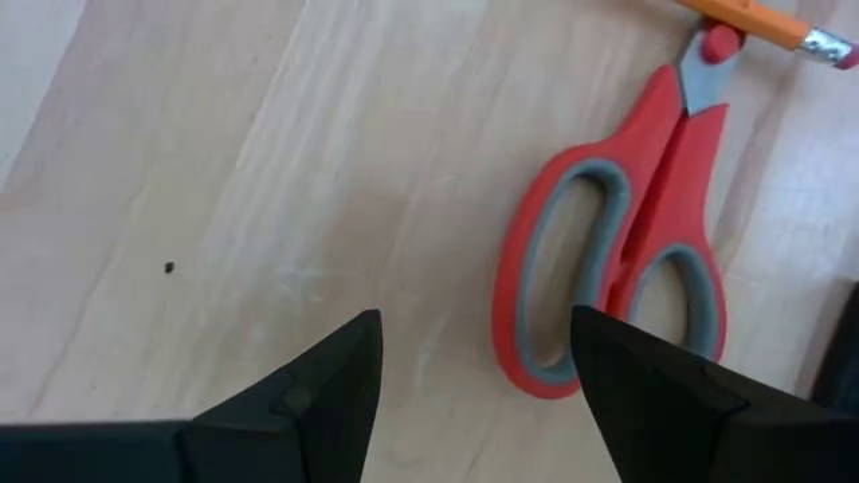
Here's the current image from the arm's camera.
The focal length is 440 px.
Do I correct left or right to get aligned with the orange pencil?
Right.
From the camera's perspective on the wrist, up or down to point at the orange pencil?
Up.
Is the gripper going to be short of the orange pencil even after moving 30 millimetres in the direction it points? (Y/N)
Y.
